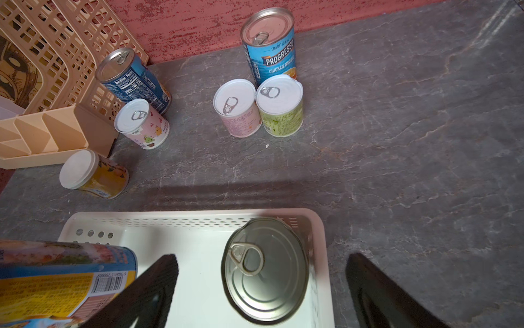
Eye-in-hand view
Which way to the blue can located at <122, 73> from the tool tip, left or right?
left
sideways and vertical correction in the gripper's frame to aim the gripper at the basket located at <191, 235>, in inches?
left: 4.2 inches; down: 5.5 inches
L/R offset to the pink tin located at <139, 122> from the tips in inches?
left: 8.9 inches
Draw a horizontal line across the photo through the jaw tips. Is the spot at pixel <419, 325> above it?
no
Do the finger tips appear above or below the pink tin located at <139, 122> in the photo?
below
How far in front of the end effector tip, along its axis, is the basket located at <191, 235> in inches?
5.8 inches
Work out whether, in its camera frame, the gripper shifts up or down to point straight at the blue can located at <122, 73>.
up
